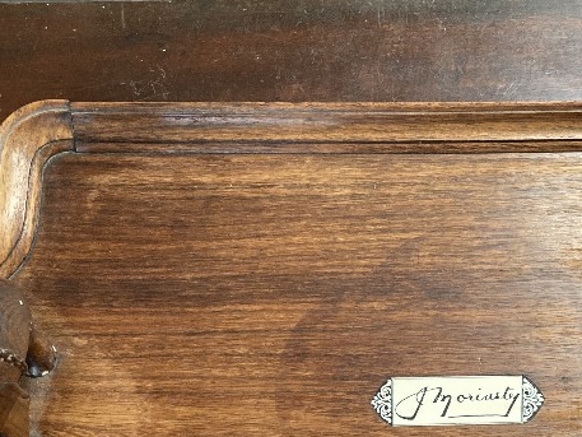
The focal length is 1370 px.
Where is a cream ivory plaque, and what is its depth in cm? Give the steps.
Location: (456, 400)
Edge pixels: (373, 403), (544, 399)
Apparent size = √((544 − 373)² + (403 − 399)²) = 171 px
Physical size ≈ 9.3 cm
Distance = focal length × physical size ÷ apparent size = 1370 × 9.3 ÷ 171 = 74.5 cm
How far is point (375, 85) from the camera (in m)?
0.864
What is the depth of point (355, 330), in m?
0.755
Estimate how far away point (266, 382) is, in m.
0.748
